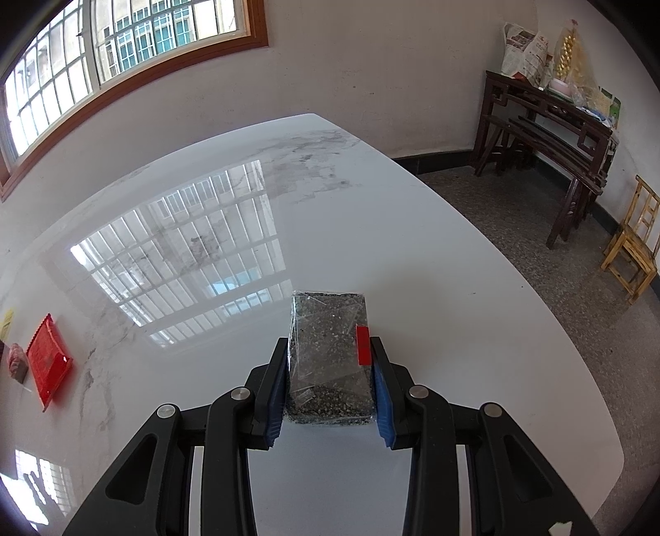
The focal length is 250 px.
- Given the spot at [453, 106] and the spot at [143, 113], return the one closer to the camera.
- The spot at [143, 113], it seems.
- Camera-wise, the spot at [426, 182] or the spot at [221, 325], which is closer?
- The spot at [221, 325], I think.
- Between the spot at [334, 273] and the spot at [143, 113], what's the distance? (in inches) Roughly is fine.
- Around 43 in, point to point.
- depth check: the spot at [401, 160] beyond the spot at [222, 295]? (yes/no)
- yes
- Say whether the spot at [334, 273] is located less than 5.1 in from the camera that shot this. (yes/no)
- no
